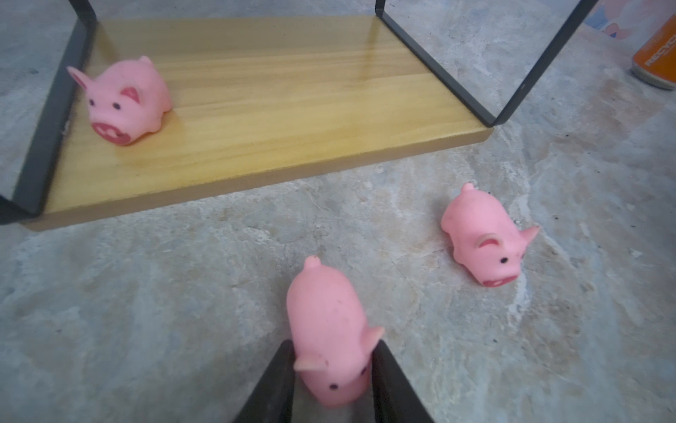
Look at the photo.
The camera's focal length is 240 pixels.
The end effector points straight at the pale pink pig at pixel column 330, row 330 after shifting 0.0 centimetres left and 1.7 centimetres up.
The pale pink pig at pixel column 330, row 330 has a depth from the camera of 8.3 centimetres.
